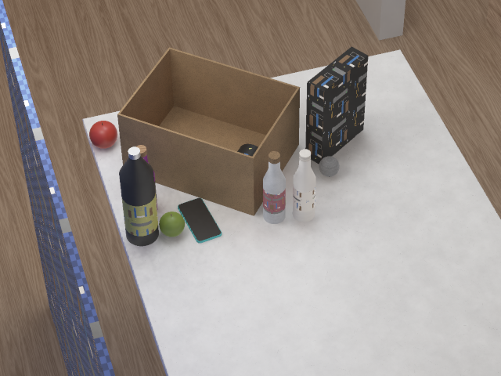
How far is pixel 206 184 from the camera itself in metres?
3.750

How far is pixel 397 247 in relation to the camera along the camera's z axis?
12.044 ft

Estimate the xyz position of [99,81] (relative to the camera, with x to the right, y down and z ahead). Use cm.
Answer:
(-57.9, -40.6, 532.8)

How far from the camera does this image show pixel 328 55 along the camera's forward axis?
5419mm

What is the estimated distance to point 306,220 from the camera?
373.2cm

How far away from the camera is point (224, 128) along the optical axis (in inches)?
156.92

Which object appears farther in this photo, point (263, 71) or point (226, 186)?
point (263, 71)

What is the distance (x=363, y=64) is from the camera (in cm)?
378.1

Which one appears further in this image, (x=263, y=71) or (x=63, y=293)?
(x=263, y=71)

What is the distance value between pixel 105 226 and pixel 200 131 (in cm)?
95.6

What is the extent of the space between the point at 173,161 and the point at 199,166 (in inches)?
3.14

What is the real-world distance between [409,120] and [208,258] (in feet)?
2.523

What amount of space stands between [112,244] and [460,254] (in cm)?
150.6

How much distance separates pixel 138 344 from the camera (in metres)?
4.461

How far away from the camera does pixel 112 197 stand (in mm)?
3808

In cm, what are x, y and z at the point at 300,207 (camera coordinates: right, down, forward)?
(13.2, 5.3, 369.8)
